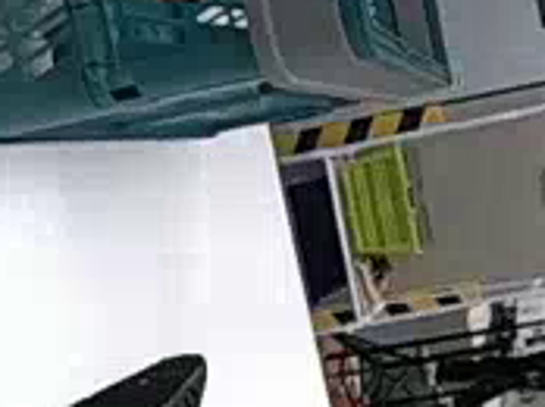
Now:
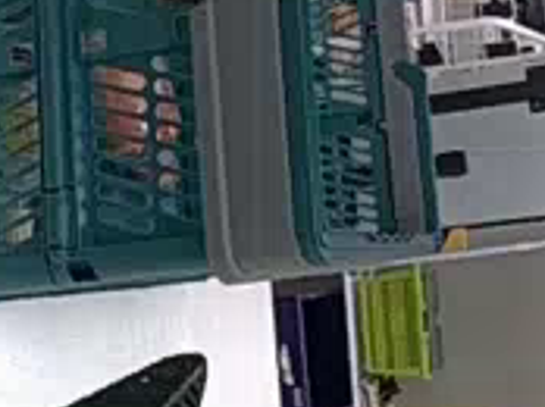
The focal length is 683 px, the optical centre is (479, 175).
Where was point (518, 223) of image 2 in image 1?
[492, 96]
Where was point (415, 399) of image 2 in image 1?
[406, 275]
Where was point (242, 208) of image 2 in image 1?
[285, 4]
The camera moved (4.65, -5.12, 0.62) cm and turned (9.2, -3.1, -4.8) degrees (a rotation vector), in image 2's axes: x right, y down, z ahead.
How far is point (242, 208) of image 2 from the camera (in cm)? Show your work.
Same point in image 1: (285, 4)
Lens distortion: small
Corrected for the turn = (285, 4) rotated by (-9.2, 3.1, 4.8) degrees = (339, 105)
Parallax in y = 105 - 208 = -103 px
Pixels from centre = 105 - 175 = -70 px
Depth = (focal length × move down - pixels from centre × move ahead) / parallax = (683 × (-5.12) - (-70) × 0.62) / (-103) = (-3496.96 - (-43.4)) / (-103) = -3453.56 / (-103) = 33.5 cm
